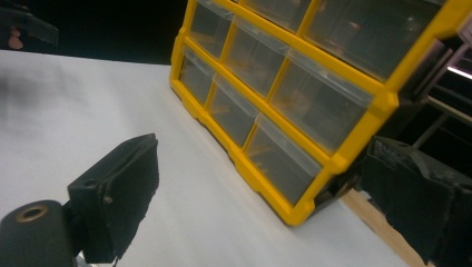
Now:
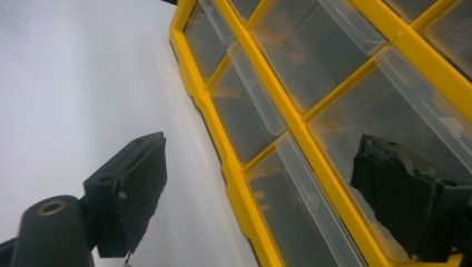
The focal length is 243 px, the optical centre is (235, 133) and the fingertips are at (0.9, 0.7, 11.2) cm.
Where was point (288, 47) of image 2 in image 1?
[251, 68]
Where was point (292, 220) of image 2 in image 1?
[284, 171]
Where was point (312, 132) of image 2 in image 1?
[273, 107]
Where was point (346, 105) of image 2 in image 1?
[288, 88]
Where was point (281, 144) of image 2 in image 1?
[259, 121]
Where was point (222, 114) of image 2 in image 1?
[219, 122]
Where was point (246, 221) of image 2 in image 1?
[254, 182]
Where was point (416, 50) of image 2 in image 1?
[302, 45]
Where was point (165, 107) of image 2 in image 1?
[180, 128]
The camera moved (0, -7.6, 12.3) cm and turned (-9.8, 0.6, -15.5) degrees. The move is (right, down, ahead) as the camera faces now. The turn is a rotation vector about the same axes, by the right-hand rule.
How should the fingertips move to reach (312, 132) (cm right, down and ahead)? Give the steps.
In image 1: (273, 107)
Lens distortion: small
With the camera's turn undone = (273, 107) rotated by (9.8, -0.6, 15.5) degrees = (283, 76)
Parallax in y = 76 - 132 = -56 px
Pixels from centre = 76 - 133 = -57 px
Depth = (focal length * move down - pixels from centre * move ahead) / parallax = (243 * (-7.6) - (-57) * 12.3) / (-56) = (-1846.8 - (-701.1)) / (-56) = -1145.7 / (-56) = 20.5 cm
Right of the camera = (x - centre x) * depth / focal length = (312 - 235) * 20.5 / 243 = 6.5 cm
Down from the camera = (y - centre y) * depth / focal length = (132 - 133) * 20.5 / 243 = -0.1 cm
Offset = (right, down, depth) - fingertips = (6.5, -0.1, 20.5) - (0.9, 0.7, 11.2) = (5.6, -0.8, 9.3) cm
If I closed now, would that point be between the fingertips? no
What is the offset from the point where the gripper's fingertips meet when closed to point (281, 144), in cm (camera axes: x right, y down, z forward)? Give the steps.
In image 1: (259, 121)
Lens distortion: small
With the camera's turn undone = (259, 121) rotated by (9.8, -0.6, 15.5) degrees = (265, 86)
Parallax in y = 86 - 144 = -58 px
Pixels from centre = 86 - 133 = -47 px
Depth = (focal length * move down - pixels from centre * move ahead) / parallax = (243 * (-7.6) - (-47) * 12.3) / (-58) = (-1846.8 - (-578.1)) / (-58) = -1268.7 / (-58) = 21.9 cm
Right of the camera = (x - centre x) * depth / focal length = (281 - 235) * 21.9 / 243 = 4.1 cm
Down from the camera = (y - centre y) * depth / focal length = (144 - 133) * 21.9 / 243 = 1.0 cm
Offset = (right, down, depth) - fingertips = (4.1, 1.0, 21.9) - (0.9, 0.7, 11.2) = (3.2, 0.3, 10.7) cm
If I closed now, would that point be between the fingertips? no
